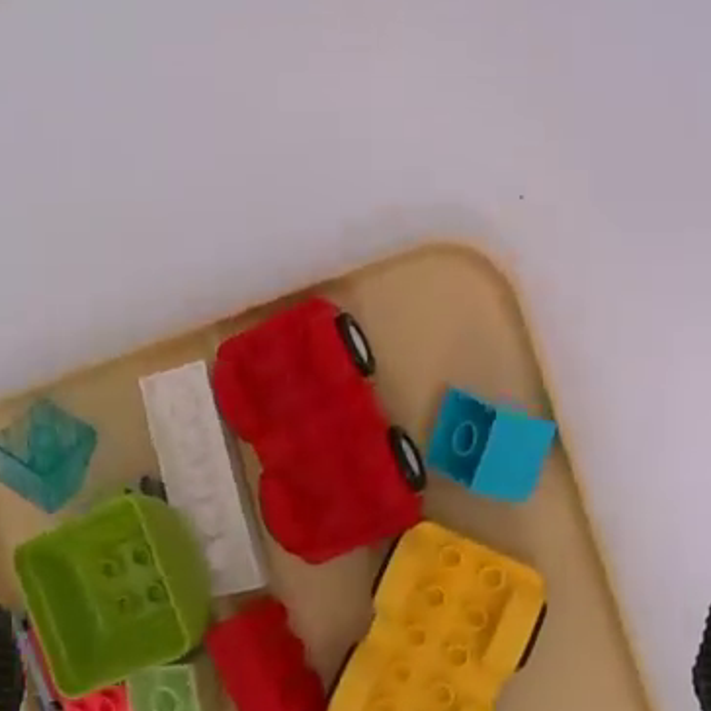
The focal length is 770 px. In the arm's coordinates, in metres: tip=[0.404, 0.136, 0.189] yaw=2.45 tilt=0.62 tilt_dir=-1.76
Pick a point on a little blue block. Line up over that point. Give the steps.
Little blue block: at (489, 446)
Spot straight below the gripper: (536, 494)
Offset right in the picture ~ -0.014 m
Offset up in the picture ~ 0.018 m
Picture right, in the arm's axes = (cos(yaw), sin(yaw)) = (cos(2.45), sin(2.45)) = (-0.770, 0.638)
Picture up, in the arm's axes = (-sin(yaw), cos(yaw)) = (-0.638, -0.770)
Move = offset right * picture right + offset up * picture up = -0.014 * (-0.770, 0.638) + 0.018 * (-0.638, -0.770) = (-0.001, -0.023) m
Goal = tip + move = (0.404, 0.136) + (-0.001, -0.023) = (0.403, 0.113) m
Length of the move = sqrt((-0.001)**2 + (-0.023)**2) = 0.023 m
Lined up already (within 0.02 m)? 0.023 >= 0.02, so no
